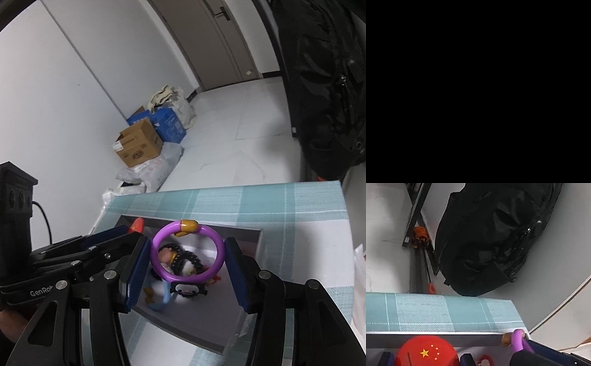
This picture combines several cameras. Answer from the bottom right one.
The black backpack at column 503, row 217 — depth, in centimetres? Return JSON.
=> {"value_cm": 39.0}
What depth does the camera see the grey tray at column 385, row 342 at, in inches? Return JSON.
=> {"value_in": 4.8}
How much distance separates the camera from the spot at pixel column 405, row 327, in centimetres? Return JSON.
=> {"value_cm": 19.7}
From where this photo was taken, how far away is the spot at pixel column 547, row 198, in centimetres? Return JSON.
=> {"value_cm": 35.8}
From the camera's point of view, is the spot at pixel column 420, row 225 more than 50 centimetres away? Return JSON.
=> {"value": true}
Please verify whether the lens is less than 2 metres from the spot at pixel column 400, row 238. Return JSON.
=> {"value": true}
